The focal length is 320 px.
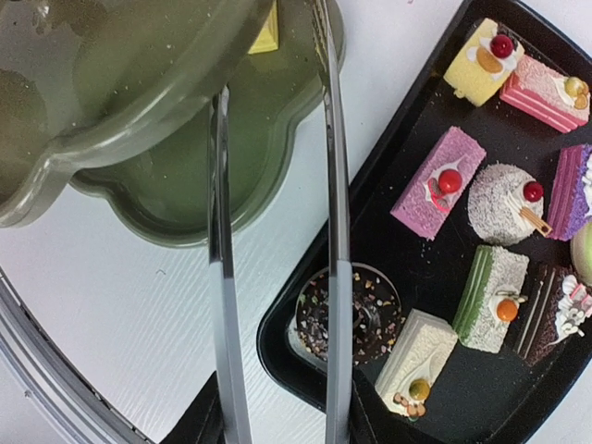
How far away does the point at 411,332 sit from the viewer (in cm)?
18.3

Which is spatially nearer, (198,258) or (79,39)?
(79,39)

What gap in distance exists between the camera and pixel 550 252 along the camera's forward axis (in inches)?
7.24

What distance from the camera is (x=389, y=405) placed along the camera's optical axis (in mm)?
175

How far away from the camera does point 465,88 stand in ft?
0.577

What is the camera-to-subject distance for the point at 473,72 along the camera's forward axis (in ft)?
0.525

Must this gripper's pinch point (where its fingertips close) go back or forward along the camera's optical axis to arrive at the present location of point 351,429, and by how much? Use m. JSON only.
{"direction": "back", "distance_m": 0.021}

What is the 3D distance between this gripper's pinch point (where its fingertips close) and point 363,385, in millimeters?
26

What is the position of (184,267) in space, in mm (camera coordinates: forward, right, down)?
(236, -81, 35)

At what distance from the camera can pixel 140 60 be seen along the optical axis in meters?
0.096

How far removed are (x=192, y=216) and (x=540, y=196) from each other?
0.236 meters

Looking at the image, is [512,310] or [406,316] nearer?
[512,310]

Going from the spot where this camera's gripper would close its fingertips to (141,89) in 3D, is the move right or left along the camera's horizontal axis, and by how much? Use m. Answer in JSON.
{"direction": "left", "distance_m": 0.051}

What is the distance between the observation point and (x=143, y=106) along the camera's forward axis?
0.085 meters

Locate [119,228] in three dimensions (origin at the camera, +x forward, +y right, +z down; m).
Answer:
(0.247, -0.146, 0.006)

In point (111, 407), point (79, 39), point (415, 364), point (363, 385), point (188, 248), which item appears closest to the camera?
point (363, 385)

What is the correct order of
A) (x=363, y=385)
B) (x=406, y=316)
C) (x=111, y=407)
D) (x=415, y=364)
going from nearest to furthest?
(x=363, y=385), (x=415, y=364), (x=406, y=316), (x=111, y=407)

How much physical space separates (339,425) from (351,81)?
0.211 m

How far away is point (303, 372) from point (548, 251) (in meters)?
0.205

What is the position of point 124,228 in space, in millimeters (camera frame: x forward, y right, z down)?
(246, -141, 5)

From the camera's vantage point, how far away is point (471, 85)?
0.169m

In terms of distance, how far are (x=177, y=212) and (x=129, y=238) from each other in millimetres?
57

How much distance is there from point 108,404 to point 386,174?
344 millimetres

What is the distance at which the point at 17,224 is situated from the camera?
0.356 ft

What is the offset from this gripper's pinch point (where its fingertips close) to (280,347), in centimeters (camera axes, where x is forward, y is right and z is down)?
(12.1, -0.6, 3.6)

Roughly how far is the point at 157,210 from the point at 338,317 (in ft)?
0.636

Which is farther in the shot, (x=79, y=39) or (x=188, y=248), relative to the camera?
(x=188, y=248)
